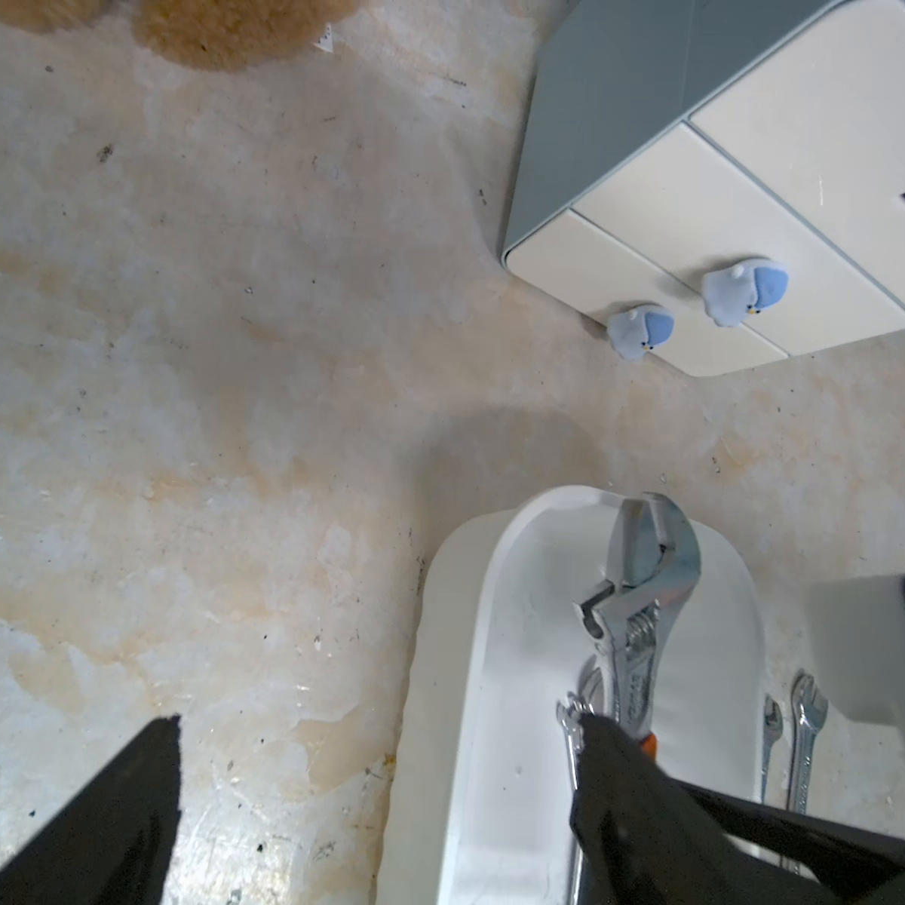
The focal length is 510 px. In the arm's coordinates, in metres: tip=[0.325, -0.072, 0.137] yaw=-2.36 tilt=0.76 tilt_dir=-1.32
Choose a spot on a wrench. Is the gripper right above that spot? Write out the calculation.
Wrench: pixel (802, 686)
Where the gripper would land: (259, 638)
Offset right in the picture ≈ 0.377 m
Offset up in the picture ≈ -0.059 m
Picture right, in the arm's axes = (cos(yaw), sin(yaw)) = (cos(-2.36), sin(-2.36)) = (-0.710, -0.704)
Picture up, in the arm's axes = (-sin(yaw), cos(yaw)) = (0.704, -0.710)
Move = offset right × picture right + offset up × picture up = 0.377 × (-0.710, -0.704) + (-0.059) × (0.704, -0.710) = (-0.309, -0.224) m
Target = tip + move = (0.325, -0.072) + (-0.309, -0.224) = (0.016, -0.296) m
Distance to move = √((-0.309)² + (-0.224)²) = 0.382 m
Lined up (within 0.02 m)? 0.382 ≥ 0.02, so no
